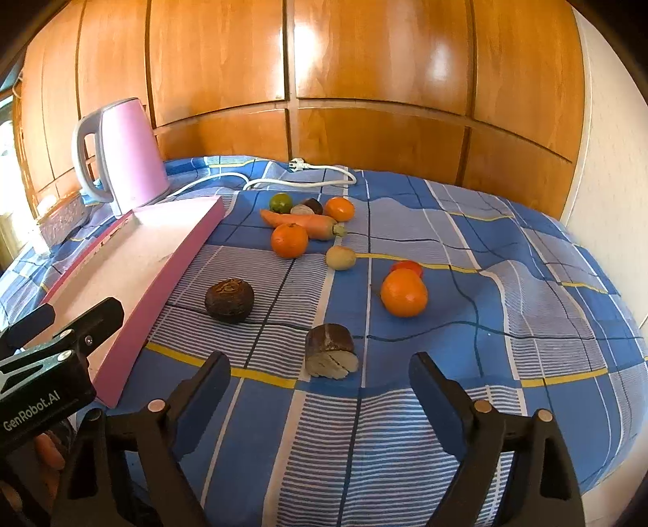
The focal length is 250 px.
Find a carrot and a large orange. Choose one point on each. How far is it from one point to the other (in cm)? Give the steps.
Carrot: pixel (320, 227), depth ≈ 27.9 cm
Large orange: pixel (403, 291), depth ≈ 18.6 cm
Gap in the image plane ≈ 9.4 cm
Depth gap = 27.9 − 18.6 = 9.3 cm
Straight-line distance = √(gap in the image plane² + depth gap²) = √(9.4² + 9.3²) = 13.2 cm
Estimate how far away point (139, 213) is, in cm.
33.6
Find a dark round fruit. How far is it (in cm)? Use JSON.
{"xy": [230, 299], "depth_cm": 18.5}
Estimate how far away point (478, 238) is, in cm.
30.6
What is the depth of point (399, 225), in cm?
32.2
